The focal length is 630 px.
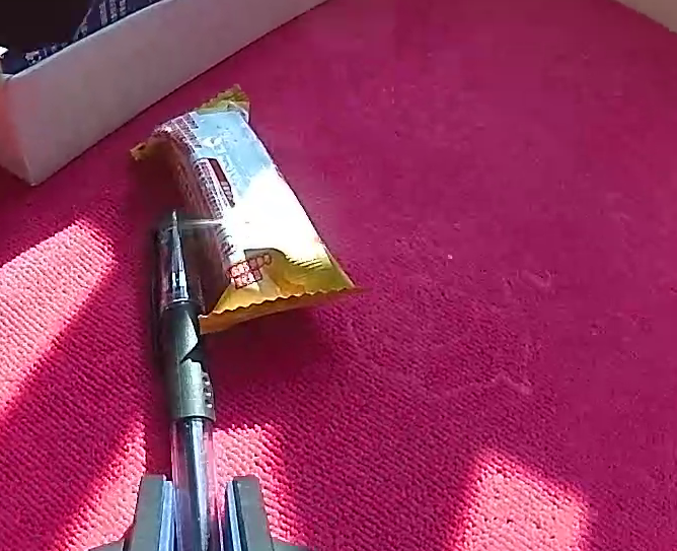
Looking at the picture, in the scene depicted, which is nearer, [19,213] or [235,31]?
[19,213]

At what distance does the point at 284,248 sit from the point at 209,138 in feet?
0.134

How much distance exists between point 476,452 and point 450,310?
0.039 metres

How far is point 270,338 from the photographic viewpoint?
14.5cm

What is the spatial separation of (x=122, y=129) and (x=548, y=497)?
16.2 cm

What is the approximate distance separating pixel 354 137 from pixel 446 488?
117mm

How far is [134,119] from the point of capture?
0.193 metres

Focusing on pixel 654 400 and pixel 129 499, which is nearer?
pixel 129 499

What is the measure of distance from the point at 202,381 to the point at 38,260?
0.196 ft

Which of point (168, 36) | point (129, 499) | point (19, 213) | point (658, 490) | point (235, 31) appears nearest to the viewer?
point (129, 499)

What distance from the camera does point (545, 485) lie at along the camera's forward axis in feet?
0.432

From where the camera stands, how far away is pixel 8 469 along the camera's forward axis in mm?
112

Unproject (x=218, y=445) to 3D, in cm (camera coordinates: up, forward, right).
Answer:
(-3.5, 12.5, -2.4)

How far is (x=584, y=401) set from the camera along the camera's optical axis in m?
0.149

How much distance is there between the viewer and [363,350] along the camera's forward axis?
14.7 centimetres

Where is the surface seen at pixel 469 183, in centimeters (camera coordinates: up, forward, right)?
(2.9, 19.6, 4.2)

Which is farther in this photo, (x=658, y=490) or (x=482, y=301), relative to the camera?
(x=482, y=301)

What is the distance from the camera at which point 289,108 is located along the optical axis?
0.680ft

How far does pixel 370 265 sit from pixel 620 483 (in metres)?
0.085

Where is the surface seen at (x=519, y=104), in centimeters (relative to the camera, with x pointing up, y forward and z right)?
(6.8, 23.6, 7.4)

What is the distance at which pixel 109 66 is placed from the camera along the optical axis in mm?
170

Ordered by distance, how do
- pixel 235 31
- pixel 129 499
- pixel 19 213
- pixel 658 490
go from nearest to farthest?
pixel 129 499 < pixel 658 490 < pixel 19 213 < pixel 235 31

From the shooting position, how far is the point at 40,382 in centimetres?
12.6
